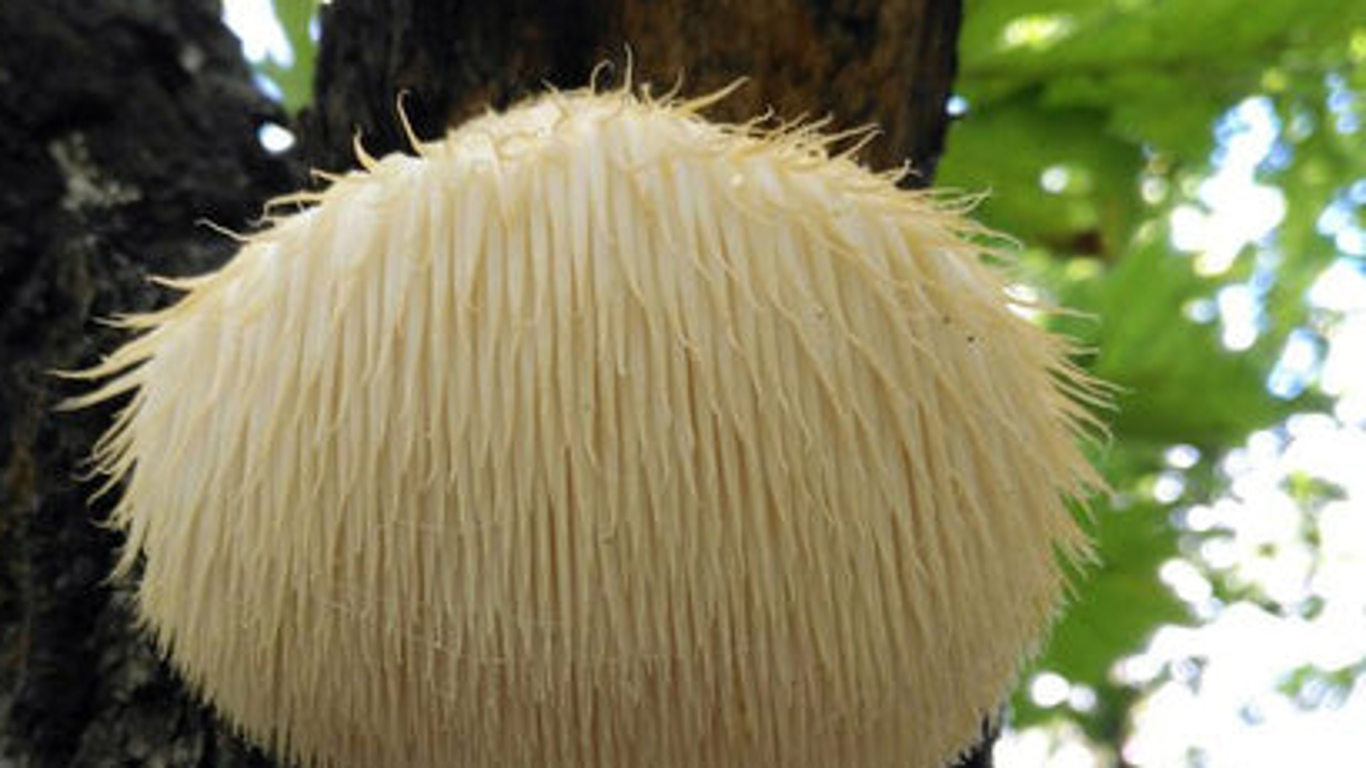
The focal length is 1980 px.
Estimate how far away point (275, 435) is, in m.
0.349
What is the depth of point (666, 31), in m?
0.434
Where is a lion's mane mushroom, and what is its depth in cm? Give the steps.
Pixel: (609, 492)
Edges: (98, 462), (1070, 512)
Size in pixels = √((1070 − 98)² + (512 − 462)²) = 973 px
Physical size ≈ 17.0 cm
Distance = focal length × physical size ÷ size in pixels = 1980 × 17.0 ÷ 973 = 34.6 cm
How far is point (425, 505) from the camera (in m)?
0.338
